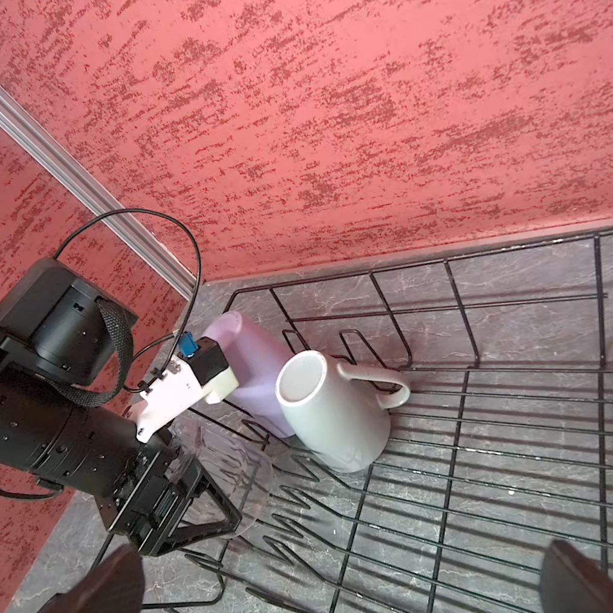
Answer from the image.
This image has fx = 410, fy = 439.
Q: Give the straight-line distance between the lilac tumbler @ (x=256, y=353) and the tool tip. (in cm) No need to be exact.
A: 32
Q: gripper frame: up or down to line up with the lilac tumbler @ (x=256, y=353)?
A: down
